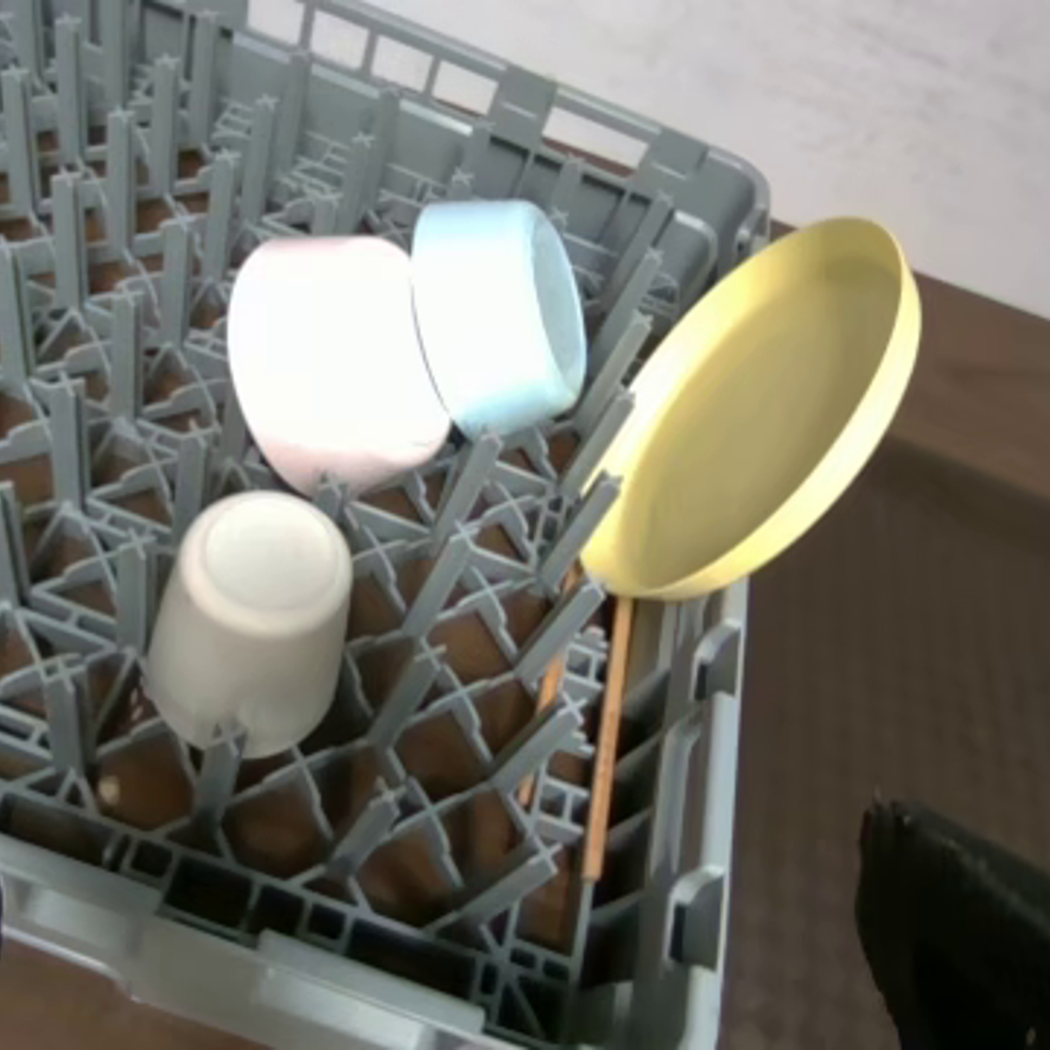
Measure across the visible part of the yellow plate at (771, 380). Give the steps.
Real span ~ 17.2 cm
Edge pixels: (616, 591), (890, 239)
Span in pixels = sqrt((890 - 616)**2 + (591 - 239)**2) = 446 px
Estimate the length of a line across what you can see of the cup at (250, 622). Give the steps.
Real span ~ 6.2 cm
Edge pixels: (161, 602), (344, 643)
Span in pixels = sqrt((344 - 161)**2 + (643 - 602)**2) = 188 px
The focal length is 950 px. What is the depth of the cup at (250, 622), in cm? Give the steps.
Depth = focal length * real span / span in pixels = 950 * 6.2 / 188 = 31.3 cm
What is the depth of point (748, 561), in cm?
34.1
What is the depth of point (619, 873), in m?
0.37
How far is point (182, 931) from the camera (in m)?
0.26
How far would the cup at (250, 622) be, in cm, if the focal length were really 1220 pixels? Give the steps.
Depth = focal length * real span / span in pixels = 1220 * 6.2 / 188 = 40.2 cm
